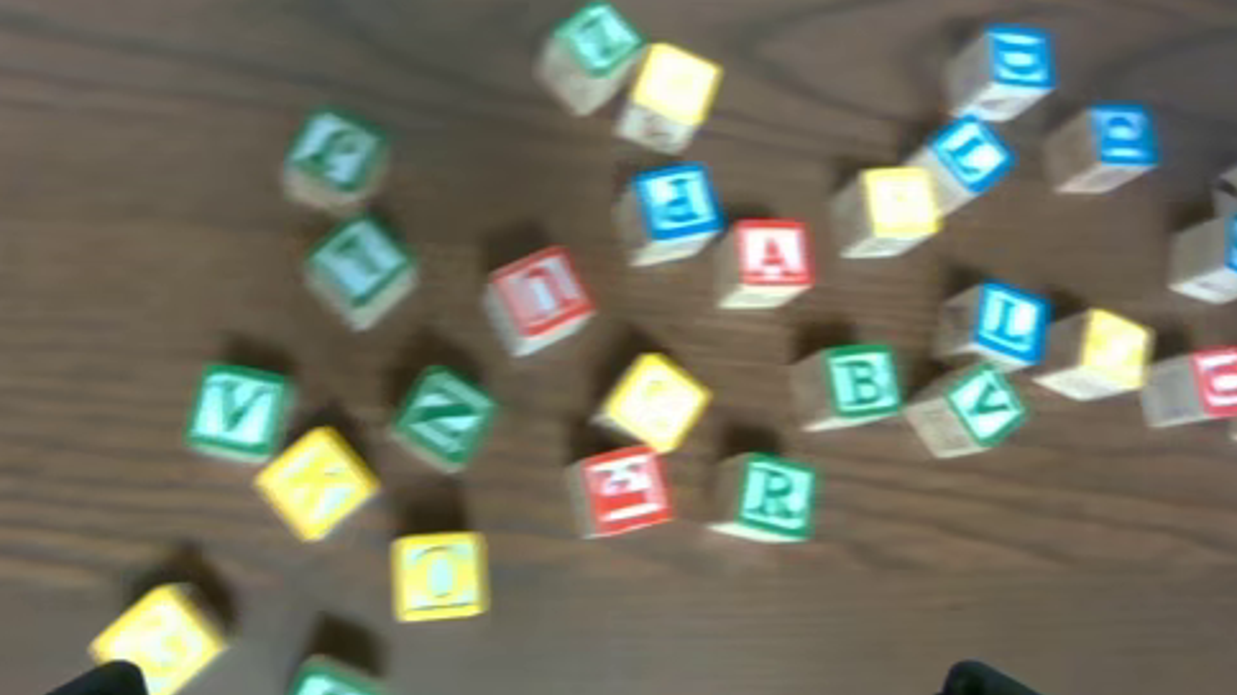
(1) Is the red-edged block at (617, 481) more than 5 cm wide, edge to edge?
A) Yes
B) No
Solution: B) No
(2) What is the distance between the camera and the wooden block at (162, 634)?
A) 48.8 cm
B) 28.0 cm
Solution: B) 28.0 cm
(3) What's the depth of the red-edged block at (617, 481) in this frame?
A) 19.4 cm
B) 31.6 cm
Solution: B) 31.6 cm
